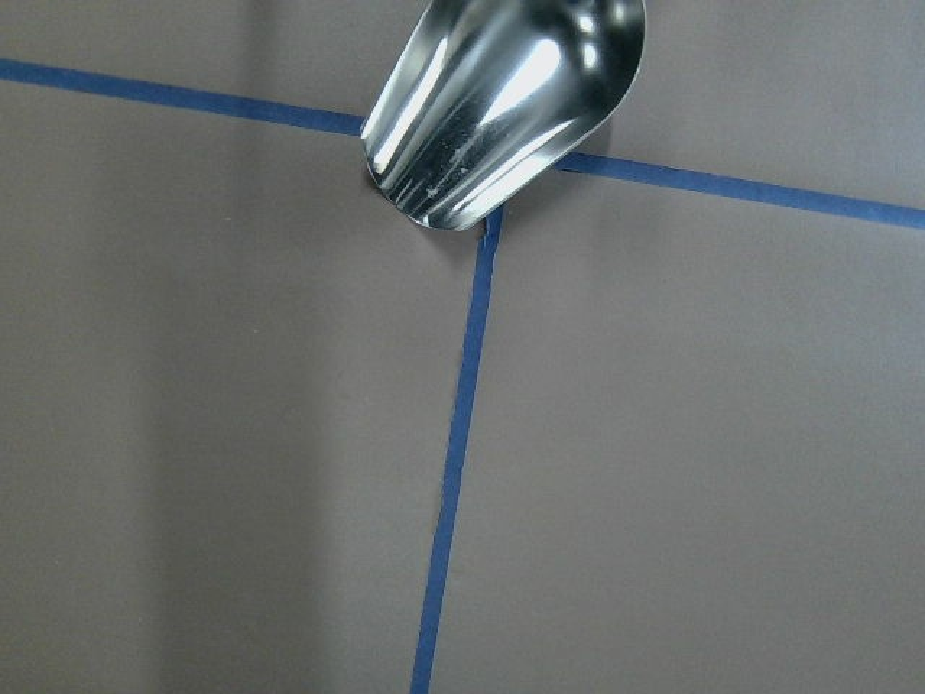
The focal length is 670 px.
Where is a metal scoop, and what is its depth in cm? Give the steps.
Position in the image: (499, 86)
Opposite edges: (370, 114), (609, 114)
Apparent size = 609 - 370 = 239 px
Actual size ~ 11.4 cm
Distance from the camera = focal length * actual size / apparent size = 670 * 11.4 / 239 = 32.0 cm
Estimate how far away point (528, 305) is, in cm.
35.2
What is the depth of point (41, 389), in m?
0.344
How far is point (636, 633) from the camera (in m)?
0.372
